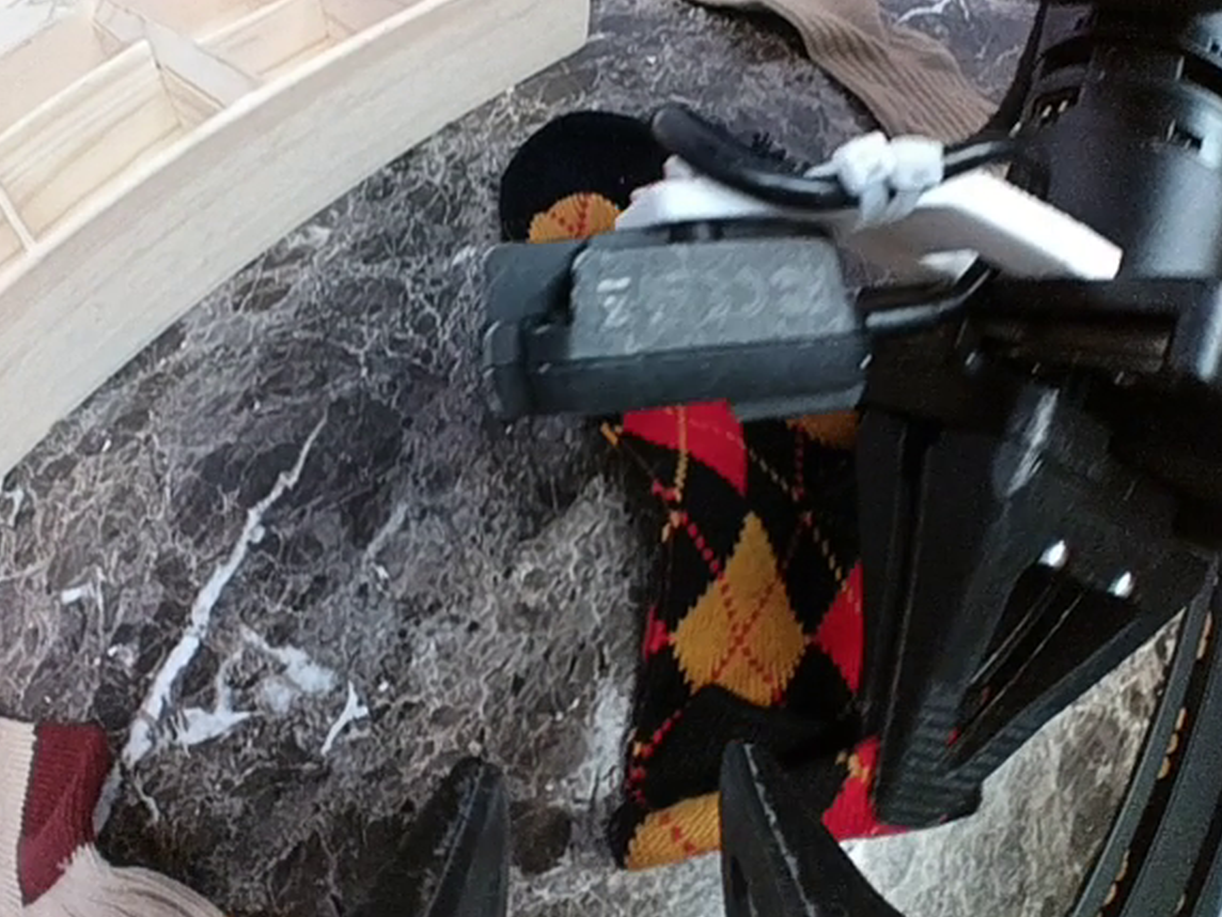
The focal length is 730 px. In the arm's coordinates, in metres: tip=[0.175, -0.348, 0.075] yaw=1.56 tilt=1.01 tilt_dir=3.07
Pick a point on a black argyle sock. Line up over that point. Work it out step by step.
Black argyle sock: pixel (755, 608)
Going straight down, the gripper lands at: (588, 821)
Error right in the image ~ 0.039 m
Error up in the image ~ 0.048 m
Image right, in the arm's axes = (cos(yaw), sin(yaw)) = (cos(1.56), sin(1.56)) = (0.011, 1.000)
Image up, in the arm's axes = (-sin(yaw), cos(yaw)) = (-1.000, 0.011)
Move = error right * image right + error up * image up = 0.039 * (0.011, 1.000) + 0.048 * (-1.000, 0.011) = (-0.048, 0.040) m
New position = tip + move = (0.175, -0.348) + (-0.048, 0.040) = (0.127, -0.308) m
Distance to move = sqrt((-0.048)**2 + 0.040**2) = 0.062 m
Lined up before the move (within 0.02 m)? 0.062 >= 0.02, so no
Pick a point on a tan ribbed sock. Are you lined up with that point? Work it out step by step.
Tan ribbed sock: pixel (851, 30)
Going straight down, the gripper lands at: (588, 821)
Error right in the image ~ 0.126 m
Error up in the image ~ 0.312 m
Image right, in the arm's axes = (cos(yaw), sin(yaw)) = (cos(1.56), sin(1.56)) = (0.011, 1.000)
Image up, in the arm's axes = (-sin(yaw), cos(yaw)) = (-1.000, 0.011)
Move = error right * image right + error up * image up = 0.126 * (0.011, 1.000) + 0.312 * (-1.000, 0.011) = (-0.311, 0.129) m
New position = tip + move = (0.175, -0.348) + (-0.311, 0.129) = (-0.136, -0.219) m
Distance to move = sqrt((-0.311)**2 + 0.129**2) = 0.337 m
Lined up (within 0.02 m)? 0.337 >= 0.02, so no
